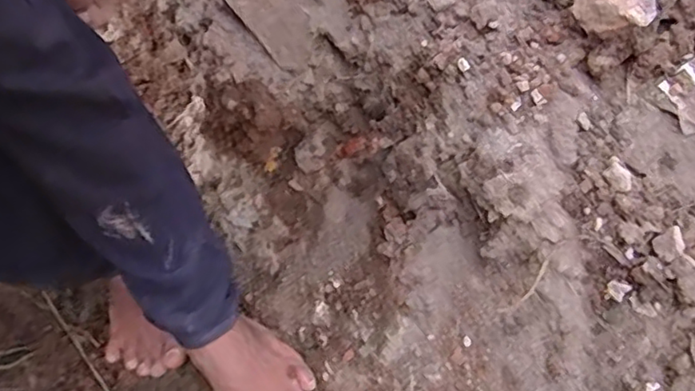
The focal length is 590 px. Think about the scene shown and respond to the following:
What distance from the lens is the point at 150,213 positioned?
0.606 meters

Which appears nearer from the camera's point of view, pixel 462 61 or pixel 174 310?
pixel 462 61

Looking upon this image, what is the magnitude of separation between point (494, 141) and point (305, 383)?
0.367 m

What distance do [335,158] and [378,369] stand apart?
225 millimetres

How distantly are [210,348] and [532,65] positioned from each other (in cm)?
45.8

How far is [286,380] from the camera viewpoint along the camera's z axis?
0.691 meters

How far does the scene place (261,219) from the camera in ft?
2.441

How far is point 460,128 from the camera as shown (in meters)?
0.511

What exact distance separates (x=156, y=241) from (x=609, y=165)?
0.431m

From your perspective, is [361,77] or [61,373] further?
[61,373]

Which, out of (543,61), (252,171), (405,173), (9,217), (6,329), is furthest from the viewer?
(6,329)

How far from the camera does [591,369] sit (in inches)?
20.04

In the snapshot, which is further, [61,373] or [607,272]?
[61,373]

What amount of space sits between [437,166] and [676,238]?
0.706 feet

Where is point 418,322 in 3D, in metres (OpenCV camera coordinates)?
(0.075, 0.129, 0.609)

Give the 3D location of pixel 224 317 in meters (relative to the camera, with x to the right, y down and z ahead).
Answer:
(-0.124, 0.128, 0.681)

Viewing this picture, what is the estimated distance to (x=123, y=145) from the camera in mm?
558

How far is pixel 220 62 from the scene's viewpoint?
0.645 metres

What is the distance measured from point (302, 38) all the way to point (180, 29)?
0.160 m

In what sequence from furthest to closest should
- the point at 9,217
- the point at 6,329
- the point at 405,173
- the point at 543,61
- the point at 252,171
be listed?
the point at 6,329
the point at 252,171
the point at 9,217
the point at 405,173
the point at 543,61

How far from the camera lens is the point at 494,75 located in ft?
1.579

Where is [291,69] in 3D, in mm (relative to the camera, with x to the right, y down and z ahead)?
(-52, -130, 626)

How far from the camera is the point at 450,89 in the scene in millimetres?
513
